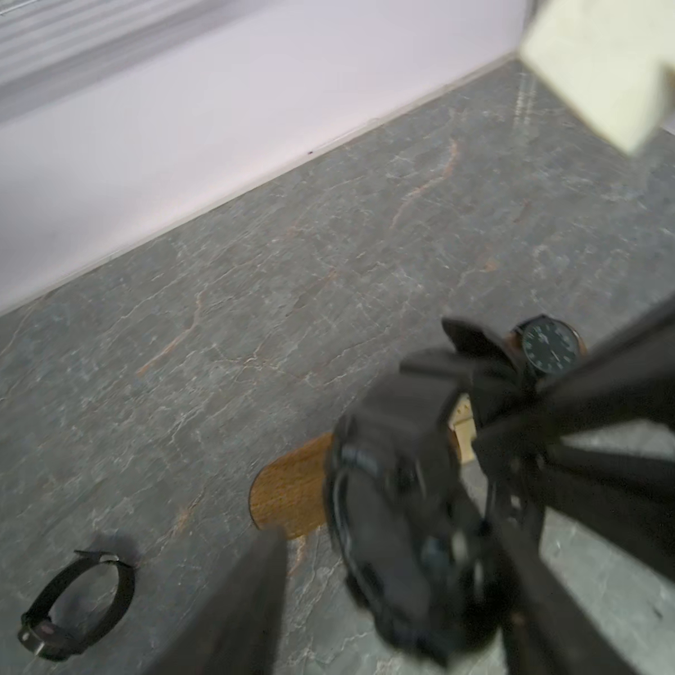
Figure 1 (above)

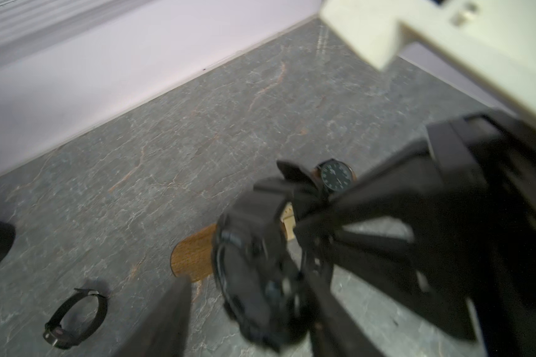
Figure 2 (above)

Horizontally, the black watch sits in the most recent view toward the left.
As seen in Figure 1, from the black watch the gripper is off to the right.
